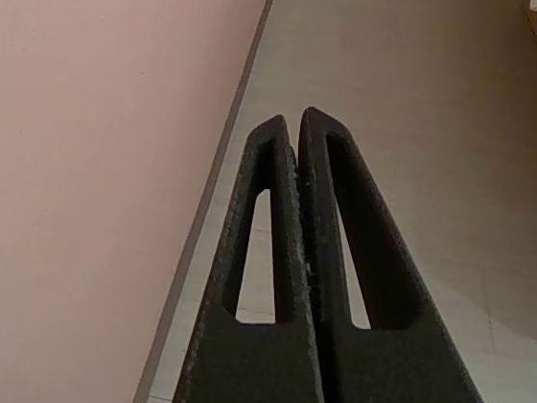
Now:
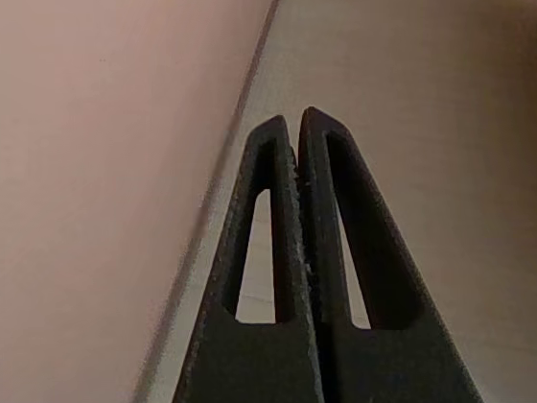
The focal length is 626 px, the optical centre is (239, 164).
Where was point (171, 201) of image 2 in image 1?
[193, 137]
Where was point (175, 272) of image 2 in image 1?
[196, 207]
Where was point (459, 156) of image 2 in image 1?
[449, 113]
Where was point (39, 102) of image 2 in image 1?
[113, 5]
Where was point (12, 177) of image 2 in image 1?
[97, 58]
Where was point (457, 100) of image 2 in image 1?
[447, 64]
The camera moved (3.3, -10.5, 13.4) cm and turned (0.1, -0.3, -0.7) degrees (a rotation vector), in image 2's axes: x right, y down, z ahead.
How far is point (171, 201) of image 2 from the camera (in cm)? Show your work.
Same point in image 1: (193, 137)
Lens distortion: small
Without the rotation = (193, 137) rotated by (-0.1, 0.3, 0.7) degrees = (197, 138)
Disparity in y = 138 − 201 = -63 px
Pixels from centre = 138 − 164 = -26 px
Depth = (focal length × move down − pixels from centre × move ahead) / disparity = (626 × (-10.5) − (-26) × 13.4) / (-63) = (-6573 − (-348.4)) / (-63) = -6224.6 / (-63) = 98.8 cm
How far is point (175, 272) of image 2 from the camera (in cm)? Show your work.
Same point in image 1: (196, 207)
Lens distortion: small
Without the rotation = (196, 207) rotated by (-0.1, 0.3, 0.7) degrees = (199, 208)
Disparity in y = 208 − 272 = -64 px
Pixels from centre = 208 − 164 = 44 px
Depth = (focal length × move down − pixels from centre × move ahead) / disparity = (626 × (-10.5) − 44 × 13.4) / (-64) = (-6573 − 589.6) / (-64) = -7162.6 / (-64) = 111.9 cm
